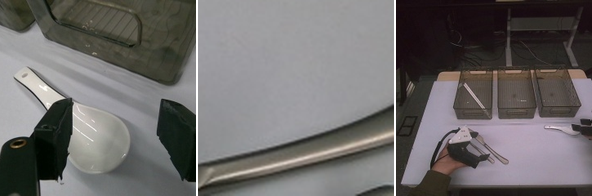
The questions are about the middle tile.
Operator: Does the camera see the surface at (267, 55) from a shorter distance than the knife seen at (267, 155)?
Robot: No
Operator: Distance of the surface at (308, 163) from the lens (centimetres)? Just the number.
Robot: 15
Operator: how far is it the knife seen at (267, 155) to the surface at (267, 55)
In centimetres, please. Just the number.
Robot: 5
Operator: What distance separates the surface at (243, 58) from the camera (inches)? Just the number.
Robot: 7
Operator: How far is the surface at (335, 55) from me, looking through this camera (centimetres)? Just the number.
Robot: 19
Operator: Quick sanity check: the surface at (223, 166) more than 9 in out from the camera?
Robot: No
